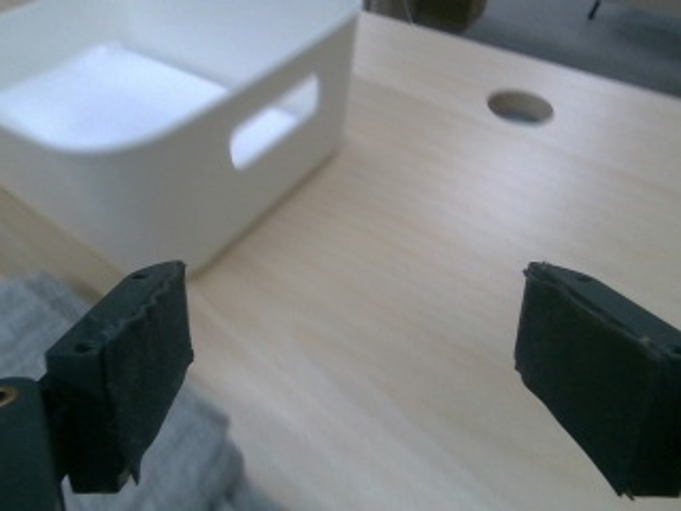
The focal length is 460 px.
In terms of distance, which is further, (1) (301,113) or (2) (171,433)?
(1) (301,113)

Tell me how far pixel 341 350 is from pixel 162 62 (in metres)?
0.306

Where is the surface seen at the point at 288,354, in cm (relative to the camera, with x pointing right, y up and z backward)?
(-2.5, -4.7, -22.0)

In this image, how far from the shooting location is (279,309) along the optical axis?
236 mm

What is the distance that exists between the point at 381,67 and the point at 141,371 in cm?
38.0

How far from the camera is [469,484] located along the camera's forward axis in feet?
0.617

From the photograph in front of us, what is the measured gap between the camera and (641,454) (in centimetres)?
6.8

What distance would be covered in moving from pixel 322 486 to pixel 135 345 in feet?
0.455

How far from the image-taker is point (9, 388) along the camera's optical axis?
6.1 centimetres

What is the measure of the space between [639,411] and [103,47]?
464mm

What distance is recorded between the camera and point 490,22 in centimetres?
188.3

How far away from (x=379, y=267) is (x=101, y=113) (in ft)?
0.806

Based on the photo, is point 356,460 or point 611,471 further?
point 356,460

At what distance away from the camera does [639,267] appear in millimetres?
269

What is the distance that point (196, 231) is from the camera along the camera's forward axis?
8.97 inches

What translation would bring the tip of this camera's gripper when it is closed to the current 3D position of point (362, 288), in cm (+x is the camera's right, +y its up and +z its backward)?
(1.0, -0.9, -13.5)

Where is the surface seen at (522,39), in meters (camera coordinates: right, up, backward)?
(0.687, 0.819, -1.795)

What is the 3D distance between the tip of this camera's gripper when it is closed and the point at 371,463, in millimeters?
110

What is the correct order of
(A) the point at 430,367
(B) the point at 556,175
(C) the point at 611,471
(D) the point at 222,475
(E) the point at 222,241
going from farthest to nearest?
(B) the point at 556,175
(E) the point at 222,241
(A) the point at 430,367
(D) the point at 222,475
(C) the point at 611,471

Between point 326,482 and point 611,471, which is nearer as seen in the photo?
point 611,471

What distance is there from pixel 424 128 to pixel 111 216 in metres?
0.231

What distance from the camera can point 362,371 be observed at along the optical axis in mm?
217

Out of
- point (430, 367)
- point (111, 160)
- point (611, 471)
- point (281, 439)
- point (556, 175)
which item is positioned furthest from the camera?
point (556, 175)

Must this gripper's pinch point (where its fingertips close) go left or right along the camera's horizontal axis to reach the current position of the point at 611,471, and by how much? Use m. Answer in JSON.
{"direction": "right", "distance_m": 0.040}

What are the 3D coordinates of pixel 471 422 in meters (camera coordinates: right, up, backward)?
(0.057, -0.073, -0.205)

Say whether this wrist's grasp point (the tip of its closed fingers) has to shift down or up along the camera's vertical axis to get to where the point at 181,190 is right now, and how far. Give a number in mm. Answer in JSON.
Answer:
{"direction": "up", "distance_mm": 38}

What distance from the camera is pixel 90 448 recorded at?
0.064 meters
